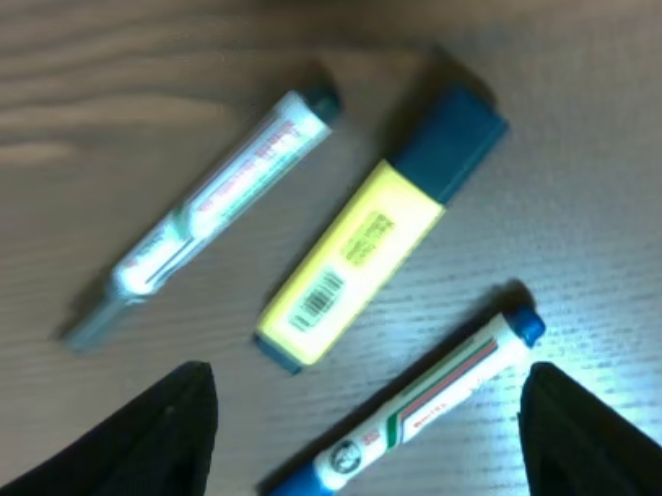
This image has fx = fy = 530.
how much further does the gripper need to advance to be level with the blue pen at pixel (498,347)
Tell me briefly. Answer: Estimated 2.7in.
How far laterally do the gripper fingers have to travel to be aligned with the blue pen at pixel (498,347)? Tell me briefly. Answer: 1.8in to the right to line up with the blue pen at pixel (498,347).
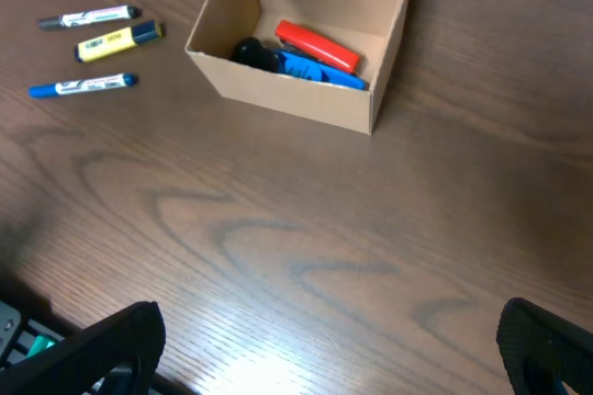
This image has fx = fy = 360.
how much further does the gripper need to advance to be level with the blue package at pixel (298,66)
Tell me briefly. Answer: Estimated 14.2in.
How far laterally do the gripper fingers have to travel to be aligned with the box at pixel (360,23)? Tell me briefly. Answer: 1.5in to the right to line up with the box at pixel (360,23).
